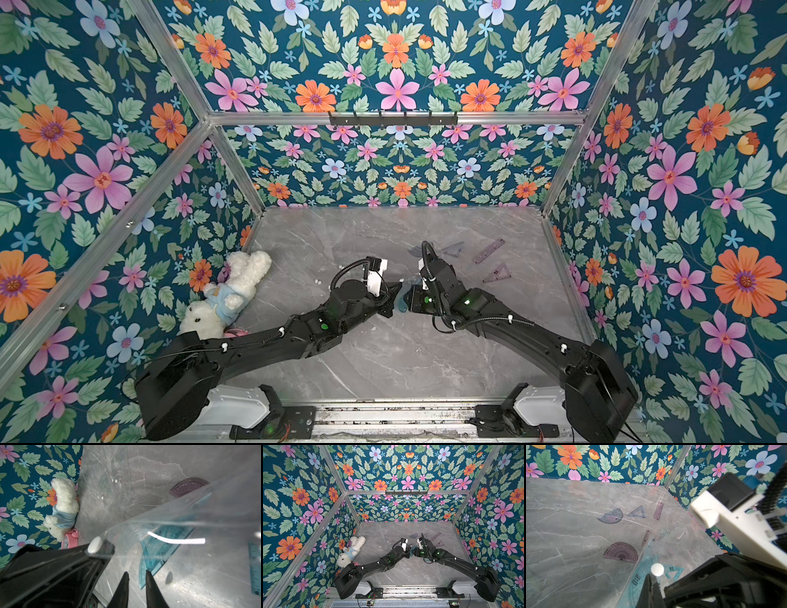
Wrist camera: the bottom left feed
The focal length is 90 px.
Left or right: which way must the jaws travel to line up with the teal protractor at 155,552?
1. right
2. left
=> 1.
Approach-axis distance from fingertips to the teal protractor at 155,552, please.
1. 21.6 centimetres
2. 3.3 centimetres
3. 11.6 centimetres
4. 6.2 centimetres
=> 3.
